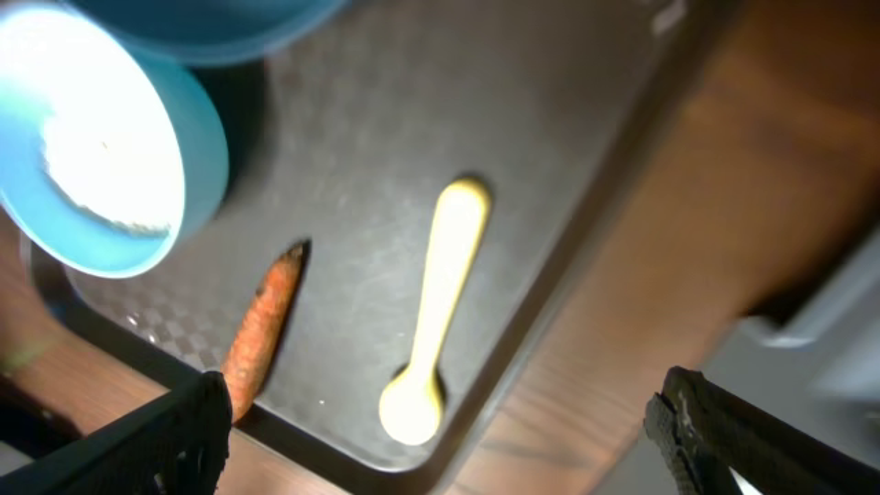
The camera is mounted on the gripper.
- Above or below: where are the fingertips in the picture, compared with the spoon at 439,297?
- Below
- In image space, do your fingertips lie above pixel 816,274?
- No
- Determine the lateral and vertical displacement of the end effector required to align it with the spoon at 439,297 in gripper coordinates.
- Right: 0.1cm / down: 4.4cm
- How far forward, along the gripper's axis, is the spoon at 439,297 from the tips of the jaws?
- 11.9cm
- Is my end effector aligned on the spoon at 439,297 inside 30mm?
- No
